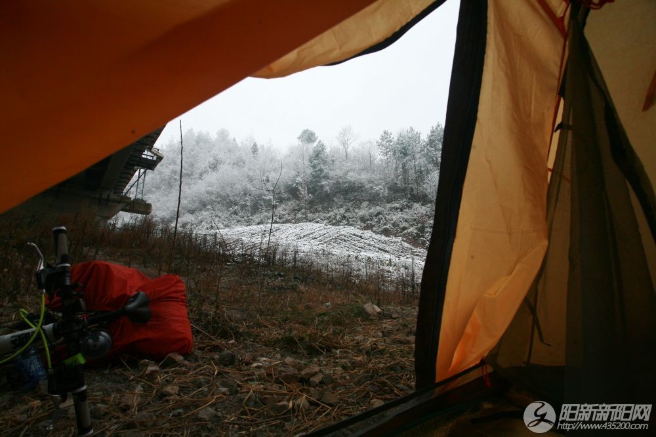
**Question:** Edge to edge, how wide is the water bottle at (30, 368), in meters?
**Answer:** 0.07 m.

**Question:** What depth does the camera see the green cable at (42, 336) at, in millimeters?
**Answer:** 894 mm.

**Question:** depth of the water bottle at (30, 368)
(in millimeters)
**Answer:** 1018 mm.

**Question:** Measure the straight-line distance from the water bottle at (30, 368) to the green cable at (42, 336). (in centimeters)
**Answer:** 21 cm.

